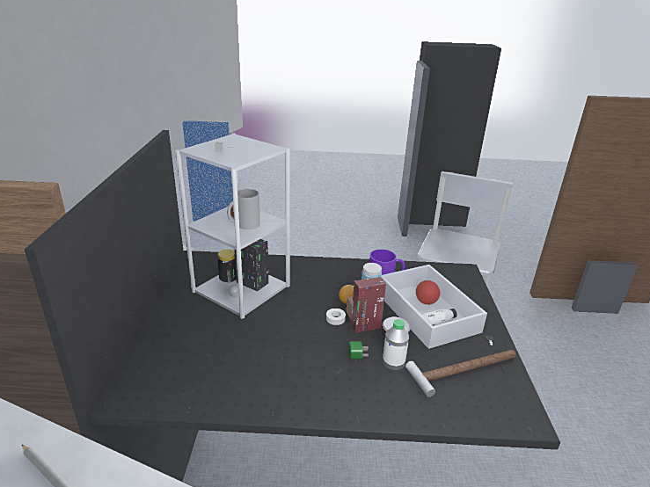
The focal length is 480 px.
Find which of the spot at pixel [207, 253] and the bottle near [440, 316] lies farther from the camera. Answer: The spot at pixel [207, 253].
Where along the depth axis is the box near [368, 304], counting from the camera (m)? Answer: 1.43 m.
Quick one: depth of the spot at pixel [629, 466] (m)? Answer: 2.18 m.
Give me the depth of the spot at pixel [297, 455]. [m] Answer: 2.15 m.
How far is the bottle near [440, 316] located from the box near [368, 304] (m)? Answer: 0.24 m.
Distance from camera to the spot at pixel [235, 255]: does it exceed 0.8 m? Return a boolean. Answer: True
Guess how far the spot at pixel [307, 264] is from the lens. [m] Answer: 1.81 m.
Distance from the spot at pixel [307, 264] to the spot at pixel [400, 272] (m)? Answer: 0.36 m.
